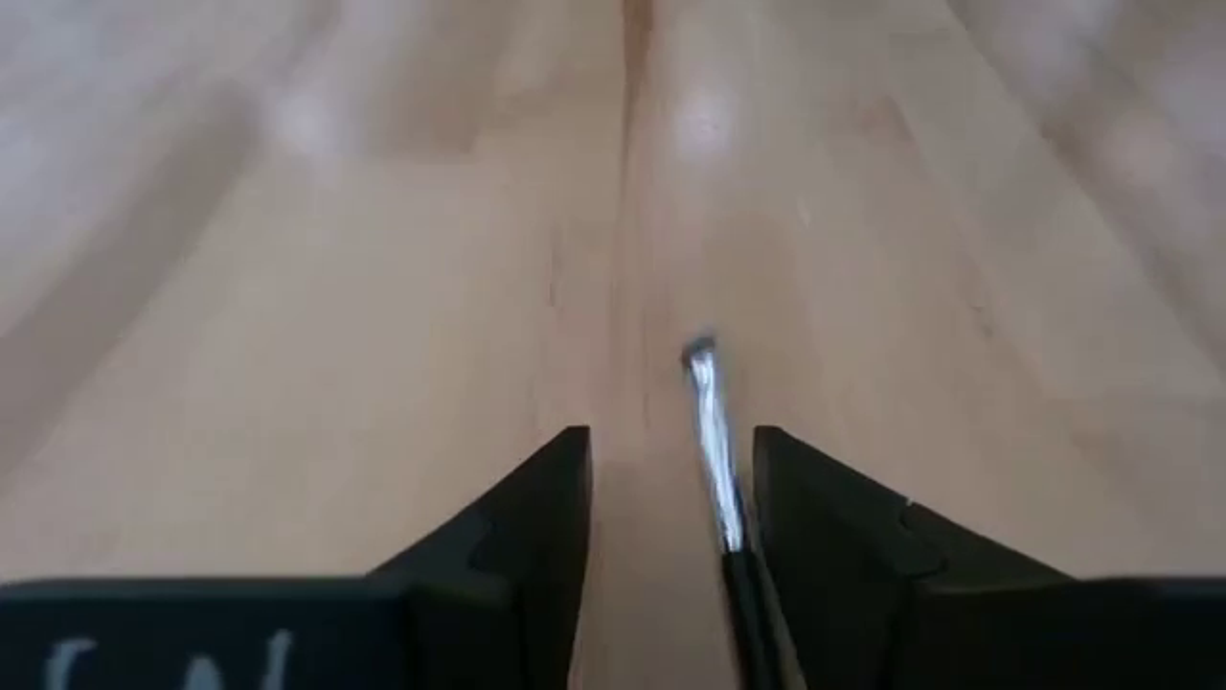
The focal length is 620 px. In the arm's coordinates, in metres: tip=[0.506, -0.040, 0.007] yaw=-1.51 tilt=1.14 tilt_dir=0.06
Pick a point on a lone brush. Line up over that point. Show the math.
Lone brush: at (713, 439)
Going straight down, the gripper lands at: (672, 488)
Gap right in the image: about 0.009 m
Gap up in the image: about 0.009 m
Image right, in the arm's axes = (cos(yaw), sin(yaw)) = (cos(-1.51), sin(-1.51)) = (0.061, -0.998)
Image up, in the arm's axes = (-sin(yaw), cos(yaw)) = (0.998, 0.061)
Move = gap right * image right + gap up * image up = 0.009 * (0.061, -0.998) + 0.009 * (0.998, 0.061) = (0.010, -0.008) m
New position = tip + move = (0.506, -0.040) + (0.010, -0.008) = (0.516, -0.048) m
Distance to move = sqrt(0.010^2 + (-0.008)^2) = 0.013 m
Lined up to begin with (within 0.02 m)? 0.013 < 0.02, so yes
